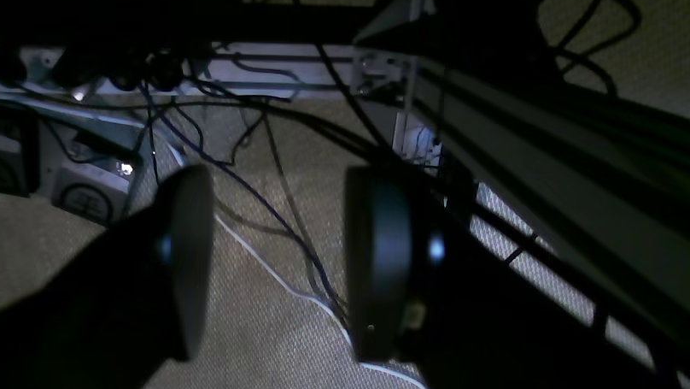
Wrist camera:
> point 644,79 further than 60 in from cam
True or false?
false
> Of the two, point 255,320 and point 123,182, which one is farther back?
point 255,320
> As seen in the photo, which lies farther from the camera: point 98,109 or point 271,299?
point 271,299
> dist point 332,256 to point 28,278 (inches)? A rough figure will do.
about 18 in
